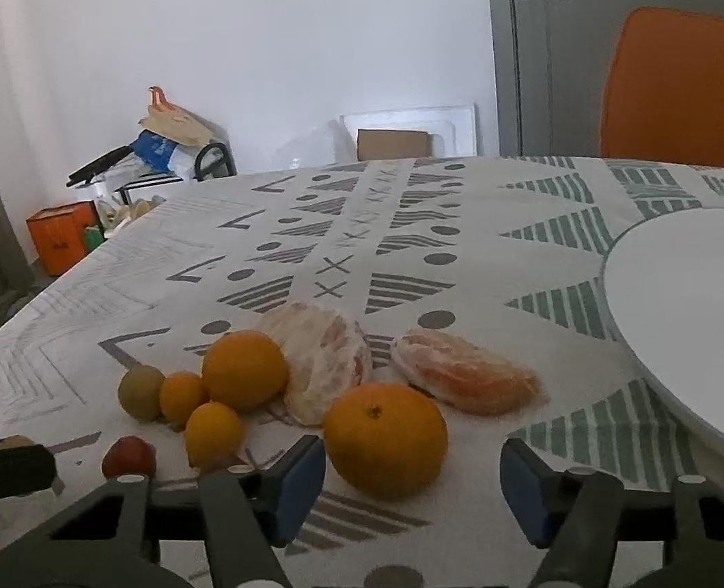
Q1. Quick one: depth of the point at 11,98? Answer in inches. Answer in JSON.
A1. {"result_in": 81.0}

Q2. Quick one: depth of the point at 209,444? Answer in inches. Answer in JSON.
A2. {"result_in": 7.8}

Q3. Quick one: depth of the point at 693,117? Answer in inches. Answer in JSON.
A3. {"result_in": 22.3}

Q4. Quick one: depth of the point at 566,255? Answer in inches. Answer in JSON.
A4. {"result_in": 11.5}

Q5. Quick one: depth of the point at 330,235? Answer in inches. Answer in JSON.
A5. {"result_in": 14.5}

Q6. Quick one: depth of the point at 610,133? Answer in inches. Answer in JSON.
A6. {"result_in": 22.5}

